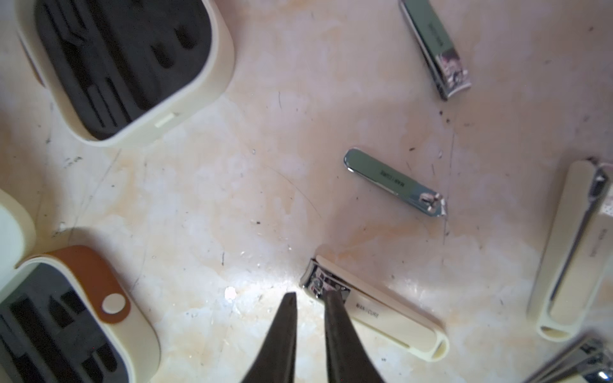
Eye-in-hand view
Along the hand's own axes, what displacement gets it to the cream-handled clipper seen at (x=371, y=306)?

right by 3.8cm, down by 2.8cm, forward by 2.4cm

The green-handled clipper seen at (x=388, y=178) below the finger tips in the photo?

no

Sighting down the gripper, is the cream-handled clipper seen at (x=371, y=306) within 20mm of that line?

no

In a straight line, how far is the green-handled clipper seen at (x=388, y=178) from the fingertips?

7.5cm

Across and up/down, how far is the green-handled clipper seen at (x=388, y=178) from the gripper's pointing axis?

right by 4.4cm, up by 4.0cm

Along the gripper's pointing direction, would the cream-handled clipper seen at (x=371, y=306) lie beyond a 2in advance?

no

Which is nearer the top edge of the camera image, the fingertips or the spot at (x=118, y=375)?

the fingertips

